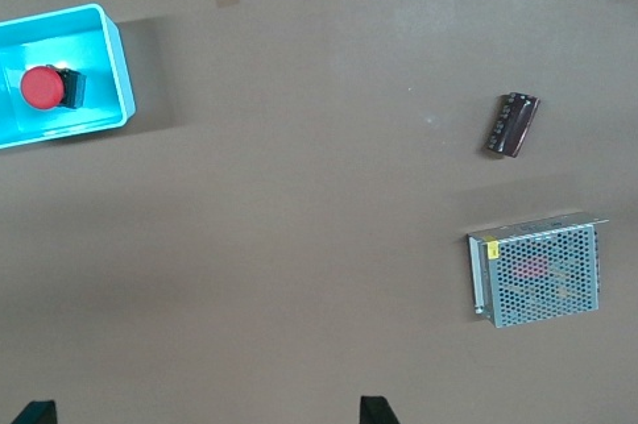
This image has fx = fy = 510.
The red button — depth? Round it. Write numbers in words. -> Eighteen inches
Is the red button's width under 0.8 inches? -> No
